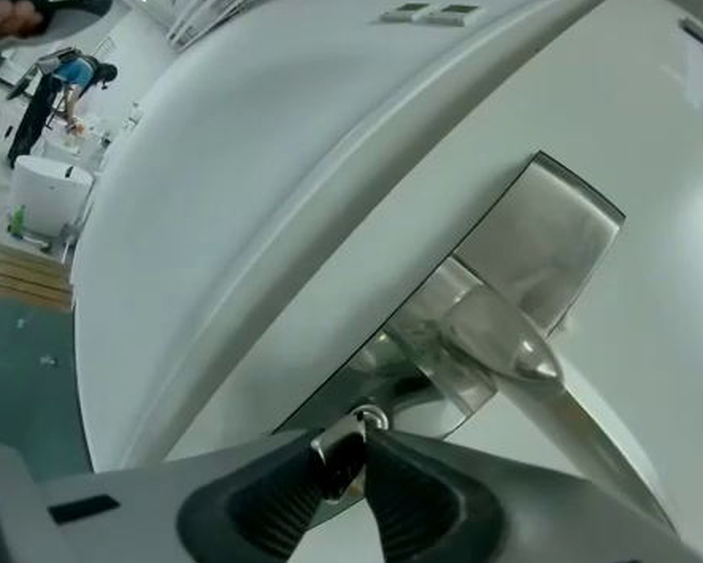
1. Calculate the distance from the spot at (230, 254) to the spot at (340, 129).
[A] 11.7 cm
[B] 20.2 cm
[B] 20.2 cm
2. Am I right that the spot at (230, 254) is closer to the camera than the spot at (215, 376), or not?
[A] No
[B] Yes
[A] No
3. Camera-wise, the spot at (194, 400) or the spot at (340, 129), which is closer?
[A] the spot at (340, 129)
[B] the spot at (194, 400)
[B] the spot at (194, 400)
4. Camera-to-spot at (322, 246) range?
[A] 47.1 cm
[B] 21.7 cm
[C] 10.0 cm
[B] 21.7 cm
5. Estimate how far from the lens the spot at (364, 97) is.
[A] 79.4 cm
[B] 28.1 cm
[C] 47.3 cm
[B] 28.1 cm
6. How far is the spot at (322, 246) away from the spot at (215, 376)?
[A] 28.4 cm
[B] 17.6 cm
[B] 17.6 cm
7. the depth at the spot at (305, 181)?
[A] 26.2 cm
[B] 41.7 cm
[C] 66.4 cm
[A] 26.2 cm
